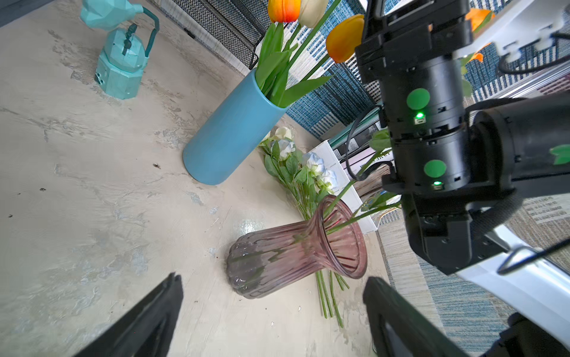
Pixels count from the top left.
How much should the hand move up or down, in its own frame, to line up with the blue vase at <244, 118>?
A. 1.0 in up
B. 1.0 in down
A.
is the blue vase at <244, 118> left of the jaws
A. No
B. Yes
B.
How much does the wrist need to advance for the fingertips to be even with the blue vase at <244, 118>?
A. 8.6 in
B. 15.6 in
A.
